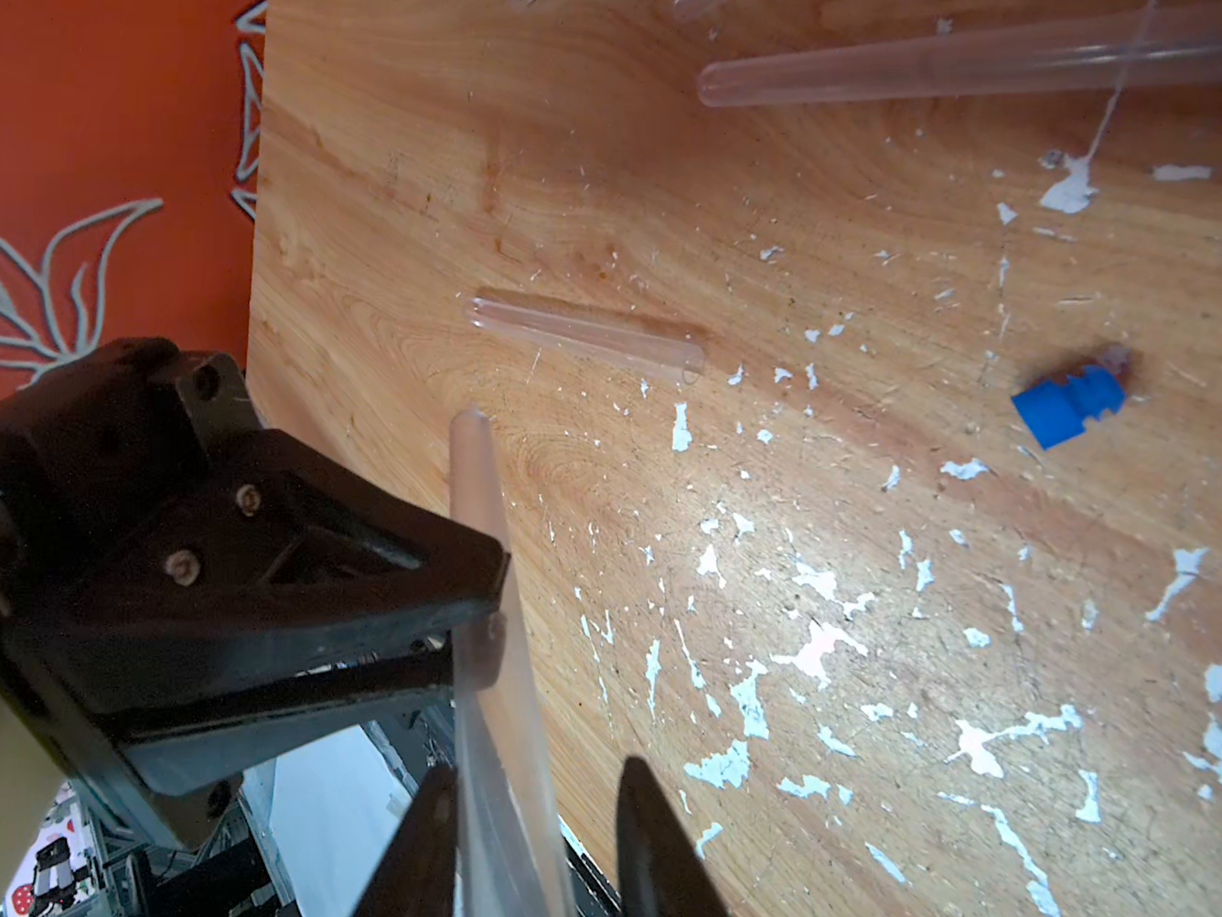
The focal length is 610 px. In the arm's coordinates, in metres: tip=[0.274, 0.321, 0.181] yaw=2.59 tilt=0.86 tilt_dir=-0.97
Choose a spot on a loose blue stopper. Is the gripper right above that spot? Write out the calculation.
Loose blue stopper: pixel (1066, 404)
Going straight down, the gripper lands at: (901, 555)
Offset right in the picture ≈ 0.039 m
Offset up in the picture ≈ 0.051 m
Picture right, in the arm's axes = (cos(yaw), sin(yaw)) = (cos(2.59), sin(2.59)) = (-0.852, 0.524)
Picture up, in the arm's axes = (-sin(yaw), cos(yaw)) = (-0.524, -0.852)
Move = offset right × picture right + offset up × picture up = 0.039 × (-0.852, 0.524) + 0.051 × (-0.524, -0.852) = (-0.060, -0.023) m
Goal = tip + move = (0.274, 0.321) + (-0.060, -0.023) = (0.214, 0.298) m
Distance to move = √((-0.060)² + (-0.023)²) = 0.064 m
Lined up (within 0.02 m)? 0.064 ≥ 0.02, so no
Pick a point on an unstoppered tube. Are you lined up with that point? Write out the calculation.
Unstoppered tube: pixel (584, 342)
Going straight down, the gripper lands at: (901, 555)
Offset right in the picture ≈ -0.139 m
Offset up in the picture ≈ 0.066 m
Picture right, in the arm's axes = (cos(yaw), sin(yaw)) = (cos(2.59), sin(2.59)) = (-0.852, 0.524)
Picture up, in the arm's axes = (-sin(yaw), cos(yaw)) = (-0.524, -0.852)
Move = offset right × picture right + offset up × picture up = -0.139 × (-0.852, 0.524) + 0.066 × (-0.524, -0.852) = (0.084, -0.129) m
Goal = tip + move = (0.274, 0.321) + (0.084, -0.129) = (0.358, 0.192) m
Distance to move = √(0.084² + (-0.129)²) = 0.154 m
Lined up (within 0.02 m)? 0.154 ≥ 0.02, so no
